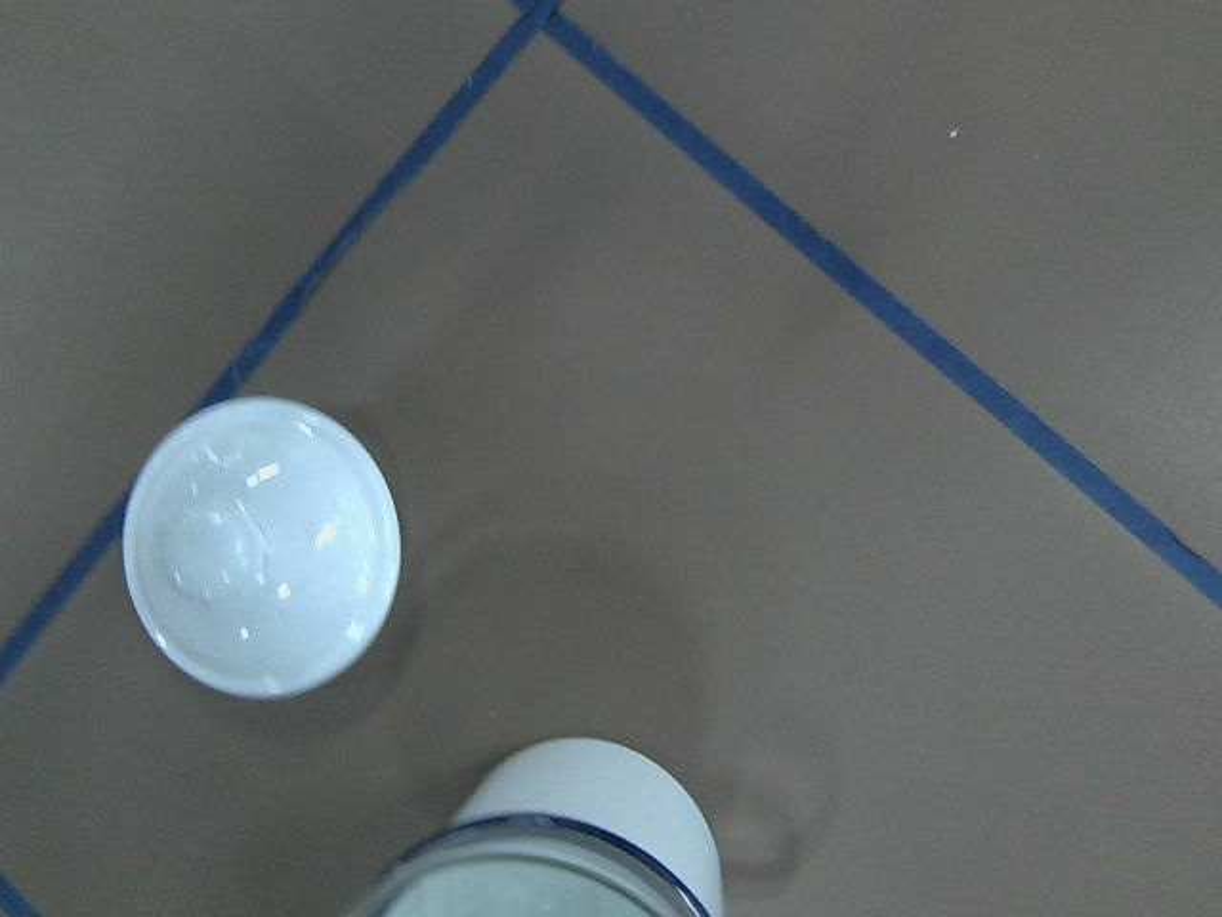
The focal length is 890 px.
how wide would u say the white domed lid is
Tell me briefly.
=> About 10.2 cm.
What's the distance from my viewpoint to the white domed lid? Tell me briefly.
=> Maybe 33.5 cm.
